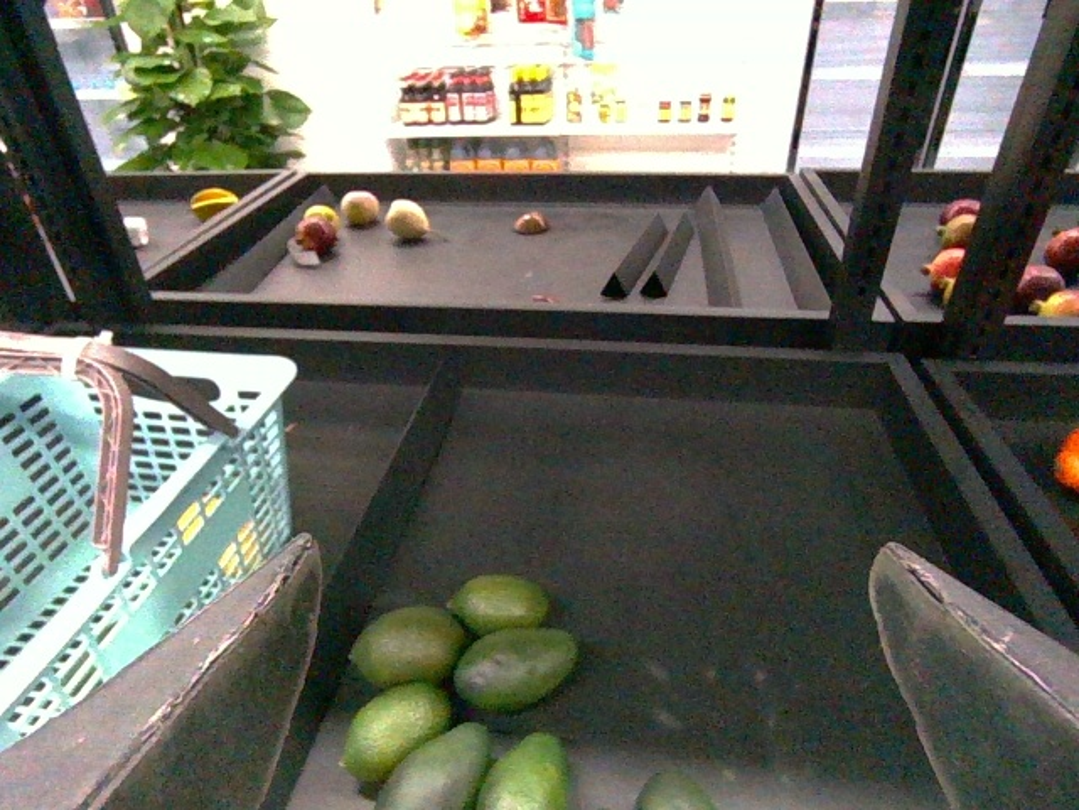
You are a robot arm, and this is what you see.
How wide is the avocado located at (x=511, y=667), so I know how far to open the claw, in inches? 2.3 in, roughly.
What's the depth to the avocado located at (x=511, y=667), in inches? Approximately 20.2 in.
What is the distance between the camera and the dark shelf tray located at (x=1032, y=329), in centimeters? The dark shelf tray located at (x=1032, y=329) sits about 87.9 cm away.
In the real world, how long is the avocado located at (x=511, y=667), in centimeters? It's 9.2 cm long.
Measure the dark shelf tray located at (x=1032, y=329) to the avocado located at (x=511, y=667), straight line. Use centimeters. I get 82.4 cm.
